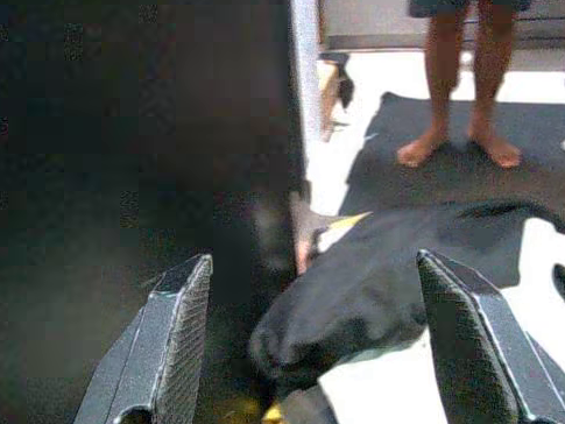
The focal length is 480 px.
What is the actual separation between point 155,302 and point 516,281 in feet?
1.04

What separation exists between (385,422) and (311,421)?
0.191 feet

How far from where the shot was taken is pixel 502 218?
38.9cm

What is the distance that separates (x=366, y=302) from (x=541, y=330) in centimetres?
11.3

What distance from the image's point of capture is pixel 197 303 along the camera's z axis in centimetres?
10.0

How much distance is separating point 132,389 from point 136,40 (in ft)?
0.64

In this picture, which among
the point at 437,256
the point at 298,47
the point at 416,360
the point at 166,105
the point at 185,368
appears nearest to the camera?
the point at 185,368

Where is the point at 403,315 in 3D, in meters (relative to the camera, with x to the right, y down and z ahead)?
(0.082, 0.070, 0.330)

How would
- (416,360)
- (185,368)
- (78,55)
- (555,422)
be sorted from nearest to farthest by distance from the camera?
1. (555,422)
2. (185,368)
3. (78,55)
4. (416,360)

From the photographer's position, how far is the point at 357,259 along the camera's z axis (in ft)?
1.25

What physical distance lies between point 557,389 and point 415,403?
0.27 metres

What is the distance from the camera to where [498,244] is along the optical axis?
1.205ft

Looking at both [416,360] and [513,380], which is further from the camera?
[416,360]

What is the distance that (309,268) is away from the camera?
15.97 inches

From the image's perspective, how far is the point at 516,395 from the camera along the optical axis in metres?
0.07

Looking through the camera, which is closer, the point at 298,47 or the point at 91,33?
the point at 91,33

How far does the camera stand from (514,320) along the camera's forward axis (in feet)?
0.27

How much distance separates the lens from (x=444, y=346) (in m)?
0.10

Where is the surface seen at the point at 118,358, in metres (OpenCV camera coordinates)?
(-0.027, 0.024, 0.076)

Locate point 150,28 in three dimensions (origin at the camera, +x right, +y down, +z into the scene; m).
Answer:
(-0.067, -0.092, 0.237)

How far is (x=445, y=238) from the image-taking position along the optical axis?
1.215 ft

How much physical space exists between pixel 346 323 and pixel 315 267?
73 millimetres

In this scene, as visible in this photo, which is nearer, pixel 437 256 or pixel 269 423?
pixel 437 256
